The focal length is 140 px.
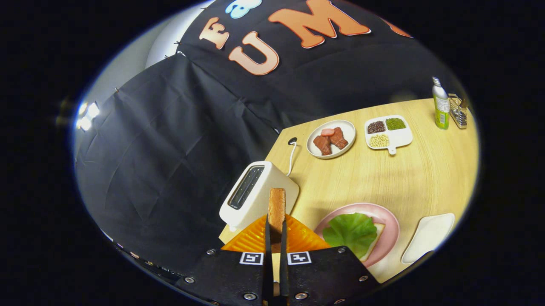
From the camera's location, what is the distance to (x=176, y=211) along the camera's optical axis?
674 millimetres

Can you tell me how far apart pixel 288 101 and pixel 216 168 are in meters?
0.720

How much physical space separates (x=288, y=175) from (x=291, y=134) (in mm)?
324

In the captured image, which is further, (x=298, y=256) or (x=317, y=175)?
(x=317, y=175)

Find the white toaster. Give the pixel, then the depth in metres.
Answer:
(255, 193), 0.311 metres

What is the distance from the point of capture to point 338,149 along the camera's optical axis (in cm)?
45.3

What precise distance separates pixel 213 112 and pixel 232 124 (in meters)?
0.197

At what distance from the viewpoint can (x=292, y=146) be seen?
67.3 cm

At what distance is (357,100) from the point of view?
564 millimetres

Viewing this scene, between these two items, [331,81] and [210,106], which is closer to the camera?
[331,81]

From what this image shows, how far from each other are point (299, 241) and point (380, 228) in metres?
0.240

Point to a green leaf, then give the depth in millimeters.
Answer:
(351, 232), 227 millimeters

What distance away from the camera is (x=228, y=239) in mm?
461

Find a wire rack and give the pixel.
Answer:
(459,112)

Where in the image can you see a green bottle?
(441, 106)

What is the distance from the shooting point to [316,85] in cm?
63.1

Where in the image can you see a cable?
(291,155)

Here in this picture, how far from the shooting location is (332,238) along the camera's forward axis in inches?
9.59

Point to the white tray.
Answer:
(428, 235)

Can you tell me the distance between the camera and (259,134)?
112.6 centimetres

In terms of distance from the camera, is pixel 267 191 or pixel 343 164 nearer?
pixel 267 191

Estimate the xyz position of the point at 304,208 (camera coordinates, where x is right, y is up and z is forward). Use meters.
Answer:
(0.082, -0.170, 0.388)

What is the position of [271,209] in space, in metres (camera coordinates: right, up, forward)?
(-0.005, -0.058, 0.130)
